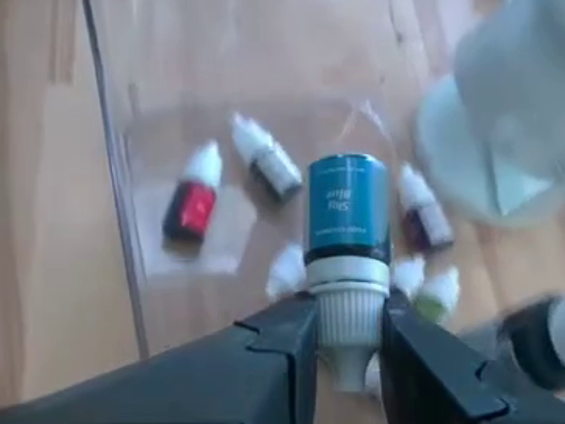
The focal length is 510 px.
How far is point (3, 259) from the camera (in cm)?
20.2
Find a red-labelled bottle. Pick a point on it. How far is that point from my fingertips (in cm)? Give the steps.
Where the fingertips would meet: at (352, 318), depth: about 10.9 cm
Red-labelled bottle: at (192, 204), depth: about 23.1 cm
Forward = object depth - fingertip depth = 23.1 - 10.9 = 12.2 cm
Right of the fingertips: about -6.2 cm
Down from the fingertips: about -3.1 cm
Distance = sqrt(forward^2 + right^2 + down^2) = sqrt(12.2^2 + (-6.2)^2 + (-3.1)^2) = 14.0 cm
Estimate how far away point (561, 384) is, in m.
0.161
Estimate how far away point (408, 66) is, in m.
0.312
